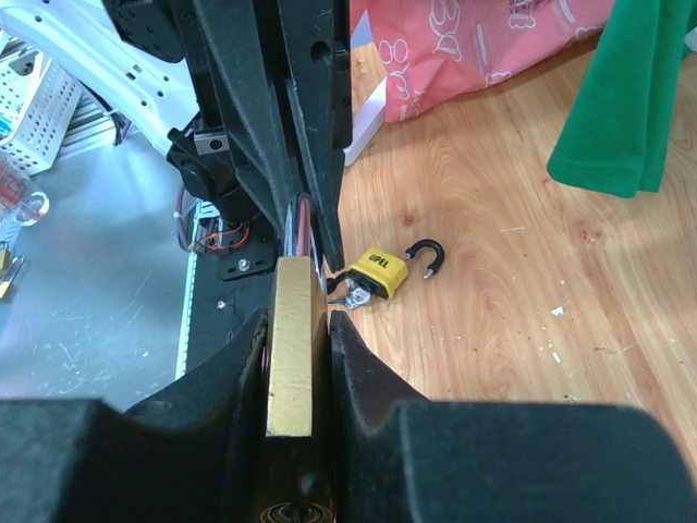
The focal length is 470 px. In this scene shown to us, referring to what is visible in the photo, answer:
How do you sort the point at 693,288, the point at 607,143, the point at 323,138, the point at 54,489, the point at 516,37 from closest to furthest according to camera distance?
the point at 54,489 < the point at 323,138 < the point at 607,143 < the point at 693,288 < the point at 516,37

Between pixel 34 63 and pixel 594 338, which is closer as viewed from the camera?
pixel 594 338

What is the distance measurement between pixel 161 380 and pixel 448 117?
44.2 centimetres

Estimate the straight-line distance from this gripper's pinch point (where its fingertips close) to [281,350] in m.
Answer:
0.052

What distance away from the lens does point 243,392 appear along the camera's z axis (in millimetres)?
81

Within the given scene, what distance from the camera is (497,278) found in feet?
1.439

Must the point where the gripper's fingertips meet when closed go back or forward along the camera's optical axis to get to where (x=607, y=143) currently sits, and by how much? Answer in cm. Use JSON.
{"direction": "forward", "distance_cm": 13.8}

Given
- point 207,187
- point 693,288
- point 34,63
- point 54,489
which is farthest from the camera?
point 34,63

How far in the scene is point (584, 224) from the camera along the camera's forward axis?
0.440 metres

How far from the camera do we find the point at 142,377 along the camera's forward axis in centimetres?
49.5

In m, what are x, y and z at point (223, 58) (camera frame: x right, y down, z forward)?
(-0.046, -0.074, 0.168)

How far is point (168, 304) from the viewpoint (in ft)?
1.769

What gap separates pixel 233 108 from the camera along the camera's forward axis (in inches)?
7.94

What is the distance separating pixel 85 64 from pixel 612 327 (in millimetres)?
507

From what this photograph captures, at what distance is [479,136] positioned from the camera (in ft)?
1.756

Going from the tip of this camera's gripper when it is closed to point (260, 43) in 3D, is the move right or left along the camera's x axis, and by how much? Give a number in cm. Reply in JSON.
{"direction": "left", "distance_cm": 1.9}

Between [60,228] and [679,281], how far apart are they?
2.527 feet

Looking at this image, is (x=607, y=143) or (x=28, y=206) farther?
(x=28, y=206)

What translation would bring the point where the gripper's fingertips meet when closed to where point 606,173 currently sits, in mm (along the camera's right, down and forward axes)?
(174, -73, 150)

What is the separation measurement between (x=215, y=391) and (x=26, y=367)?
61.5 cm

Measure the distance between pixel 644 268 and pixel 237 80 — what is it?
0.378 meters

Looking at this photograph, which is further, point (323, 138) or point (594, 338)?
point (594, 338)

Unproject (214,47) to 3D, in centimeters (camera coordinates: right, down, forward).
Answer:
(-4.9, -7.8, 16.7)

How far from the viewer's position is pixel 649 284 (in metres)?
0.395

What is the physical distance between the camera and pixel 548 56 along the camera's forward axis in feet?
1.745

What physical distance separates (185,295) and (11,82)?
775 mm

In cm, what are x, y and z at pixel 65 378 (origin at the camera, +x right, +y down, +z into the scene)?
(-33.0, 13.7, 52.7)
